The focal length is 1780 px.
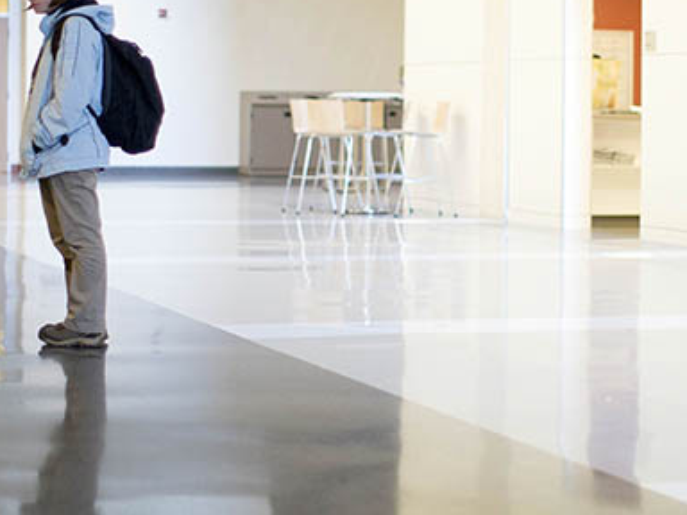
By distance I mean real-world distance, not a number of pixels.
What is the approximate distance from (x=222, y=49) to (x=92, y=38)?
1801 centimetres

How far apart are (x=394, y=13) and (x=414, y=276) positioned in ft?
49.7

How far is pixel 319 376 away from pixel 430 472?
1792 millimetres

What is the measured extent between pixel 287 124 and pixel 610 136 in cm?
925

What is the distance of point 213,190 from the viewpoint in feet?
69.9

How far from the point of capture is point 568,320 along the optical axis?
28.7 ft

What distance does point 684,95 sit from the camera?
13.6 metres

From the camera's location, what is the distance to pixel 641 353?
759cm

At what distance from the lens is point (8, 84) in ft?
81.9

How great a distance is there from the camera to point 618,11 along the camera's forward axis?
18.5 meters

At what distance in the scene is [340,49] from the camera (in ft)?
83.7

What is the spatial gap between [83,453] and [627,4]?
1420 cm

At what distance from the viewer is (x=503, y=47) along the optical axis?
53.1 feet

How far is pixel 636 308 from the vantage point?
9.30 meters

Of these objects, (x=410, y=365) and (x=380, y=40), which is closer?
(x=410, y=365)

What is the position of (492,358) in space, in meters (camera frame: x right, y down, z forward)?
(0.62, 0.42, 7.39)

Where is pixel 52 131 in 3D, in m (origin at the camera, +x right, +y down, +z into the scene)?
(-1.14, -0.50, 7.02)

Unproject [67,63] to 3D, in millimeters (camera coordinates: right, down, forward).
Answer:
(-1097, -770, 7064)

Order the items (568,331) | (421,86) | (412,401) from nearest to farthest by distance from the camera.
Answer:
(412,401) < (568,331) < (421,86)

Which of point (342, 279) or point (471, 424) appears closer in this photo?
point (471, 424)

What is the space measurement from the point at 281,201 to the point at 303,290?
30.3 feet

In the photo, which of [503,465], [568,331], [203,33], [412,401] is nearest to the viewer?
[503,465]

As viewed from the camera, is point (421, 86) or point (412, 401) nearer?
point (412, 401)
